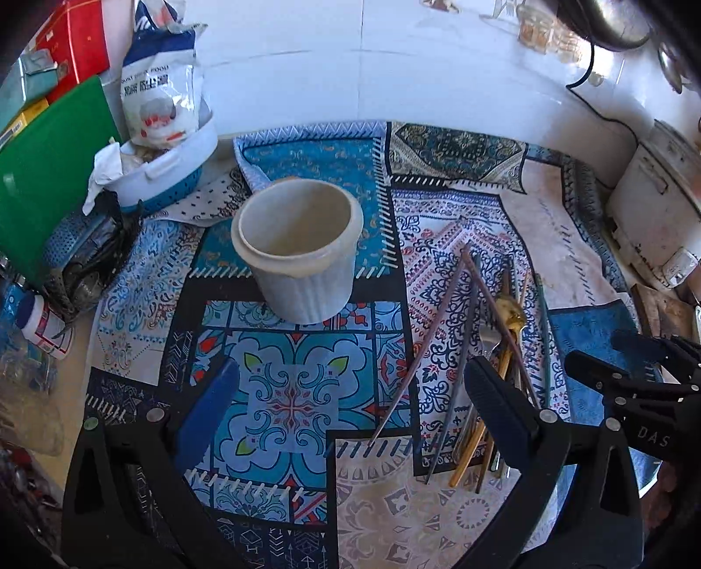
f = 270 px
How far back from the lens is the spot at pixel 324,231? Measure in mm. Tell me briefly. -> Maybe 210 mm.
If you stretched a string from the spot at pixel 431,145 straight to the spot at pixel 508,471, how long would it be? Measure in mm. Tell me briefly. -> Around 426 mm, point to point.
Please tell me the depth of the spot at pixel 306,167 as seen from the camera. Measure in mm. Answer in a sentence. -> It's about 369 mm away.
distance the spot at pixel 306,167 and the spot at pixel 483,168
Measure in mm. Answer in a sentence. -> I get 287 mm.
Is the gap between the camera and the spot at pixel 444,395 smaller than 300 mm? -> yes
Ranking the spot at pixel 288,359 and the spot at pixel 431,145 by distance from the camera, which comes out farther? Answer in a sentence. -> The spot at pixel 431,145, it's more distant.
